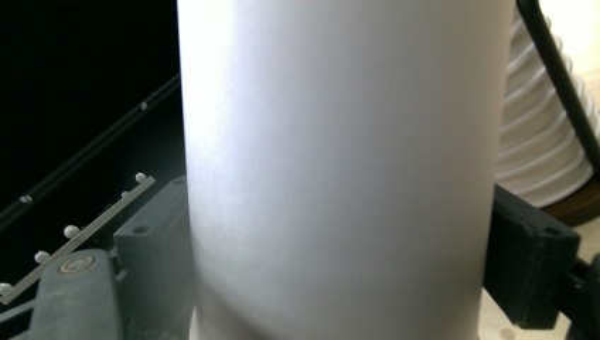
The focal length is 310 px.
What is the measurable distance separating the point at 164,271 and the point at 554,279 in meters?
0.09

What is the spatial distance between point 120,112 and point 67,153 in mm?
219

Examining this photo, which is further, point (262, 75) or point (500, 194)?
point (500, 194)

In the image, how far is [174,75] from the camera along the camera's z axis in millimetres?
1211

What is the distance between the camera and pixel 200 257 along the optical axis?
6.9 cm

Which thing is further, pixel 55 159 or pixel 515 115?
pixel 55 159

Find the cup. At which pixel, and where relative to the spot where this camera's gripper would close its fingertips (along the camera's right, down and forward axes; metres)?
(340, 170), offset (-0.002, -0.006, -0.060)

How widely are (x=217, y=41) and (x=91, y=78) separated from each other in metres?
1.26

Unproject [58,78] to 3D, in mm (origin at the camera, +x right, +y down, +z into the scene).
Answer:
(-795, -300, 1007)

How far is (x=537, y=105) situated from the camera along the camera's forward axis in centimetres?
15.0

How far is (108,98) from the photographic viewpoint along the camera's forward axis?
1087 millimetres

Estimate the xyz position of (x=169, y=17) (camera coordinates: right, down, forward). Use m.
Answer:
(-0.517, -0.602, 1.212)

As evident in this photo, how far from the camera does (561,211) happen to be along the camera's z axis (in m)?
0.16

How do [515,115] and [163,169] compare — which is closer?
[515,115]

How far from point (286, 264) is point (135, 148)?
1.23 m

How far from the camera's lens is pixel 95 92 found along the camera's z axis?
106.6 cm

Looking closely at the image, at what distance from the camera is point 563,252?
0.208 feet

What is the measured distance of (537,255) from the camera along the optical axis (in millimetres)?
64
